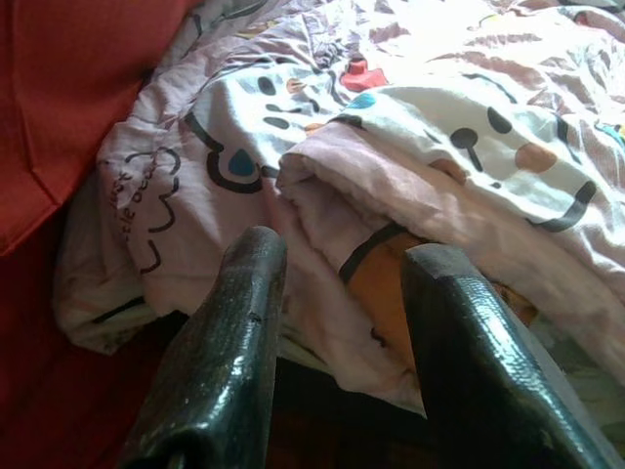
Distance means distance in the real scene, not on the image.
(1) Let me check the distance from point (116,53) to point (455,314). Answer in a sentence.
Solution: A straight line from point (116,53) to point (455,314) would be 399 millimetres long.
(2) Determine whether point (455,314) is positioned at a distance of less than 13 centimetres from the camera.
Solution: yes
